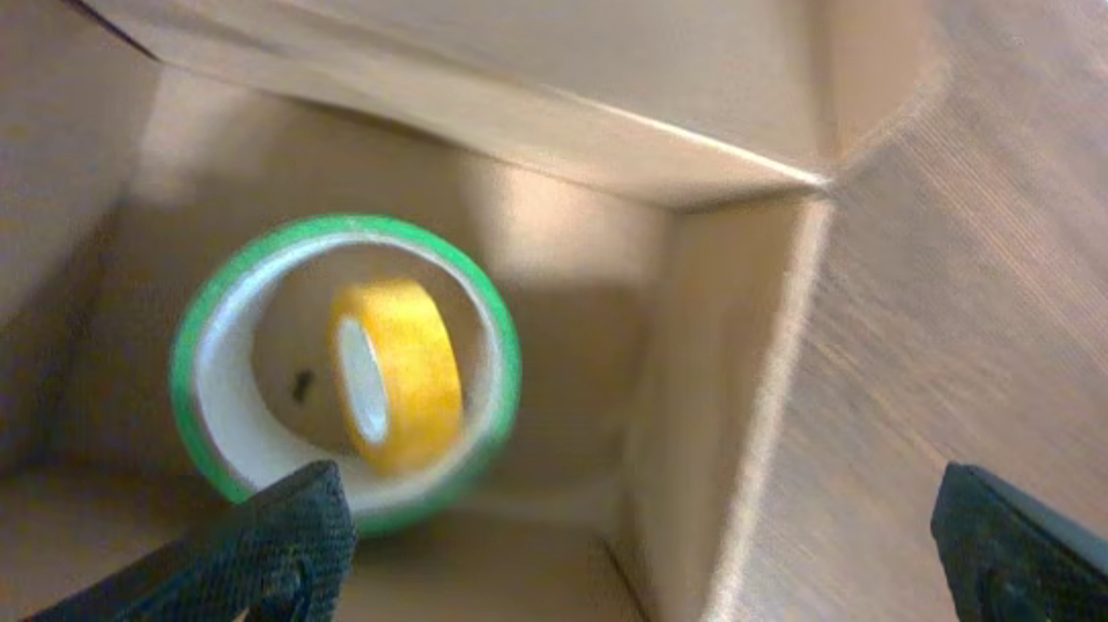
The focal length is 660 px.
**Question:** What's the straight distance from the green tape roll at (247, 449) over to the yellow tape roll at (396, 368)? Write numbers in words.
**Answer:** Forty-eight millimetres.

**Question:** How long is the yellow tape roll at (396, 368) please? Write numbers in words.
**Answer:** Sixty millimetres.

